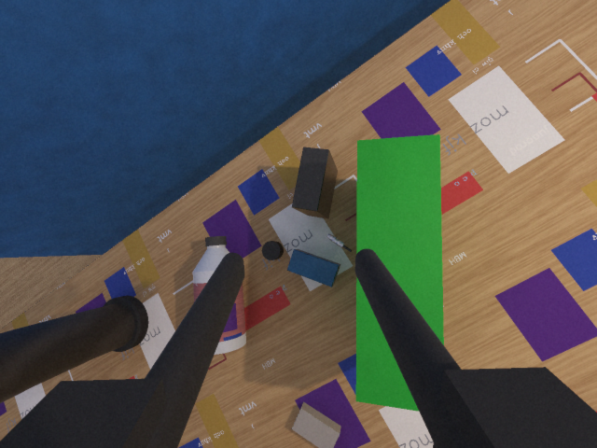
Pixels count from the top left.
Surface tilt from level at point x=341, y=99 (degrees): 0
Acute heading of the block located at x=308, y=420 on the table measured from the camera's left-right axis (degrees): 25
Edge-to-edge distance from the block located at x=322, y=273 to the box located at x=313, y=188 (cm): 5.2
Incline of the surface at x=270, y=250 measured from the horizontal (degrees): 0
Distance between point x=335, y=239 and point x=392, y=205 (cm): 17.1
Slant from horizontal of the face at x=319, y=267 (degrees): 0
